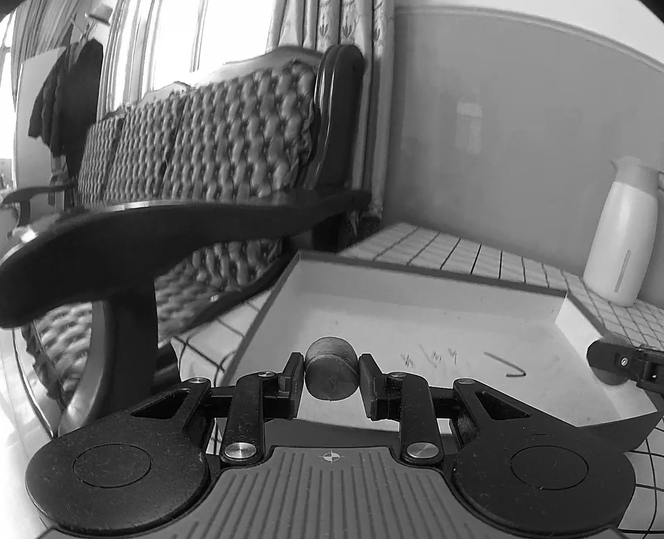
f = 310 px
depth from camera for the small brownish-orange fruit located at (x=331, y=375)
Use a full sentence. The small brownish-orange fruit located at (x=331, y=375) lies at roughly 12.8 cm from the camera.
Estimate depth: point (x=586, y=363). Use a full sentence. The estimated depth of point (x=586, y=363) from the camera is 24.8 cm.
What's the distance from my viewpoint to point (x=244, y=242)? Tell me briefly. Point (x=244, y=242) has a depth from the camera of 62.4 cm.
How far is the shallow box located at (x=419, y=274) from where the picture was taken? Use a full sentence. The image puts the shallow box located at (x=419, y=274) at a depth of 32.2 cm.
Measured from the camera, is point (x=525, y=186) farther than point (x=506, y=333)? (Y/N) Y
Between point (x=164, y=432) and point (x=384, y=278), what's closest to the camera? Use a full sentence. Weighing point (x=164, y=432) against point (x=384, y=278) for camera distance, the nearer is point (x=164, y=432).
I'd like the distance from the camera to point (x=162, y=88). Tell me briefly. Measured from the camera, point (x=162, y=88) is 85.4 cm away.
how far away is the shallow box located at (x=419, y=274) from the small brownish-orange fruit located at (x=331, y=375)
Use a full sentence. Going straight from the small brownish-orange fruit located at (x=331, y=375) to the shallow box located at (x=419, y=274) covers 22.1 cm.
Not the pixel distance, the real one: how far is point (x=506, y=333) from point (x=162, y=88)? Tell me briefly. The estimated distance from point (x=162, y=88) to point (x=506, y=333) is 126.9 cm.
